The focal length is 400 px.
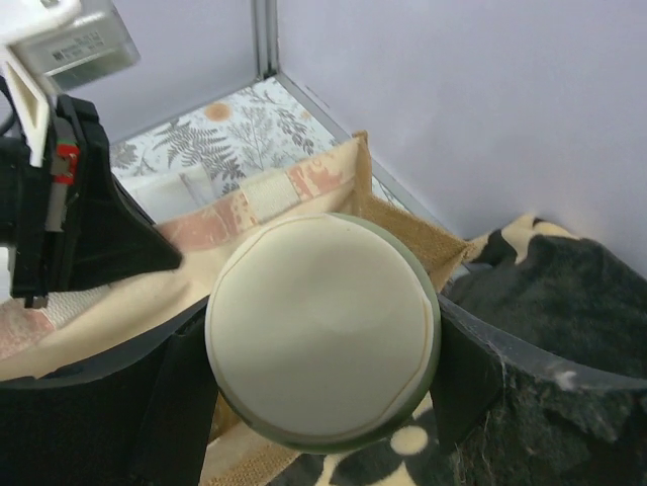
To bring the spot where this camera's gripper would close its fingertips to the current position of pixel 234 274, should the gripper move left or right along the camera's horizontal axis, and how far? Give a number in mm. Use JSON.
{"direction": "left", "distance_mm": 24}

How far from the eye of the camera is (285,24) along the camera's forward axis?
625 millimetres

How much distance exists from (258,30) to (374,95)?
24.8cm

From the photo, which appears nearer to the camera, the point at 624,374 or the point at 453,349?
the point at 453,349

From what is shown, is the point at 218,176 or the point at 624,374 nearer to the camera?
the point at 624,374

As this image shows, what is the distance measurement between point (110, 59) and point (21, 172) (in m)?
0.065

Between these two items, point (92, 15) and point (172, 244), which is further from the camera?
point (172, 244)

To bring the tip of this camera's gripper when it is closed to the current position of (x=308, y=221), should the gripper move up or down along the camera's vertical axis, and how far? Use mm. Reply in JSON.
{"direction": "up", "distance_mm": 26}

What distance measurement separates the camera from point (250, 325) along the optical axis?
10.1cm

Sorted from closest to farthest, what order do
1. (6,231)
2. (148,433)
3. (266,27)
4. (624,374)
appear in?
(148,433), (6,231), (624,374), (266,27)

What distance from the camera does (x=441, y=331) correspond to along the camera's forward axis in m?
0.116

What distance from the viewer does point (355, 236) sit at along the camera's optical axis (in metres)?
0.105

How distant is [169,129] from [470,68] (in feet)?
1.438

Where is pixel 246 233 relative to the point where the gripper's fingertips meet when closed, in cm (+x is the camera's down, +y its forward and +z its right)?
(-2.9, 14.4, -5.9)

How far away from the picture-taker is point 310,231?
4.16 inches

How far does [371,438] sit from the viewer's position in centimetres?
9.5

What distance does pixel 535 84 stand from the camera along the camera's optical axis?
36.1cm

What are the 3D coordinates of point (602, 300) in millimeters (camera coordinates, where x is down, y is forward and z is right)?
(38, 283, 199)

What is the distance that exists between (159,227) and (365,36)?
38.2cm

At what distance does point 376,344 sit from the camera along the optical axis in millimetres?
98

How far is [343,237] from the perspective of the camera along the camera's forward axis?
4.13 inches

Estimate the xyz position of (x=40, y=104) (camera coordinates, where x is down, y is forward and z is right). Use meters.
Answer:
(-0.058, 0.160, -0.117)

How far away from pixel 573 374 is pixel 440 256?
0.710 ft

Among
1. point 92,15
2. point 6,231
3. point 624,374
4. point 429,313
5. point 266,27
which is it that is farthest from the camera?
point 266,27

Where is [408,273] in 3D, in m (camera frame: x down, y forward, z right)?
(0.007, 0.103, 0.021)

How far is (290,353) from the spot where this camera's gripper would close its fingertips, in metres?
0.052

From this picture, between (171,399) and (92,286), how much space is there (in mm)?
184
